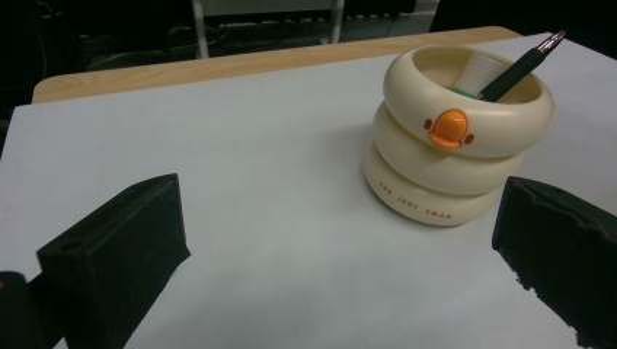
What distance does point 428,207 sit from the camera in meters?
0.210

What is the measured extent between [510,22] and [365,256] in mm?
1193

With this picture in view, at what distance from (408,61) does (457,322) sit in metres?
0.158

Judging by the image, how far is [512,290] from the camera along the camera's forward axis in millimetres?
200

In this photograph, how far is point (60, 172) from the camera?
0.778 feet

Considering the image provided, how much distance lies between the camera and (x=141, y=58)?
5.407ft

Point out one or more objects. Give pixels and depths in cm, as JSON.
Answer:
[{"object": "dark pen", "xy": [520, 67], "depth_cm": 19.5}, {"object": "orange button", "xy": [450, 128], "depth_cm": 16.7}]

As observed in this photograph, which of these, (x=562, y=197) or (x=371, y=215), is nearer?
(x=562, y=197)

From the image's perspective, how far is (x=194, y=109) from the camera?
31.0cm

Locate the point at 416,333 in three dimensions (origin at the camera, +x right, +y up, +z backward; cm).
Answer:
(6.0, -8.9, -17.5)

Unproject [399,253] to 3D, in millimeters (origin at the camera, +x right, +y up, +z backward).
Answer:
(61, -53, -212)

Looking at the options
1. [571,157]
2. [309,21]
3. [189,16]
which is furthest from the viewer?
[309,21]

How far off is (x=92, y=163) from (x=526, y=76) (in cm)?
31.8

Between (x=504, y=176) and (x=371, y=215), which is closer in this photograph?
(x=504, y=176)

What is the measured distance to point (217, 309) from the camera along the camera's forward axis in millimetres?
176

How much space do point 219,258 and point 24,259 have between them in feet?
0.373

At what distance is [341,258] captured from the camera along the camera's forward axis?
206 millimetres

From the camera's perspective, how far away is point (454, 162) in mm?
183
